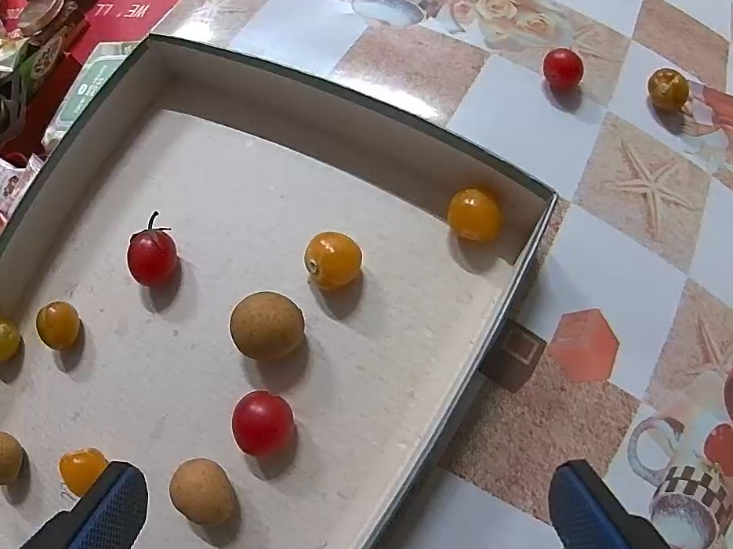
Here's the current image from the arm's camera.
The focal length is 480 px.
Width of the brown fruit seen at 269,326 please. Give it in millimetres.
=> 27 millimetres
For a two-finger grasp, how wide is the red tomato seen at 260,418?
1. 23 millimetres
2. 37 millimetres
=> 1.
how far away is the tray seen at 251,157 from the brown fruit seen at 269,326
1. 60 millimetres
2. 91 millimetres
=> 2.
